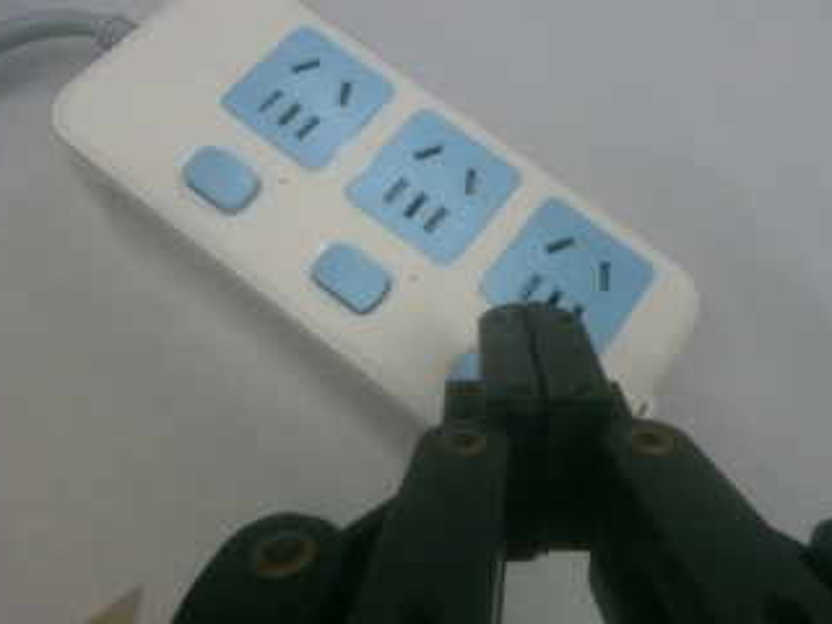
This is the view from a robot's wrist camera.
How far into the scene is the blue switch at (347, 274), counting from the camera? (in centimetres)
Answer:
13.5 cm
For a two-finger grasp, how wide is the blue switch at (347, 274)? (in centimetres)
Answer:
1.2 cm
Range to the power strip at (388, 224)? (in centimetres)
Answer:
14.1 cm
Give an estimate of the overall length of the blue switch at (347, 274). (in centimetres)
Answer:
1.8 cm
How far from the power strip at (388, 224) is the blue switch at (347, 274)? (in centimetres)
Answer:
1.7 cm
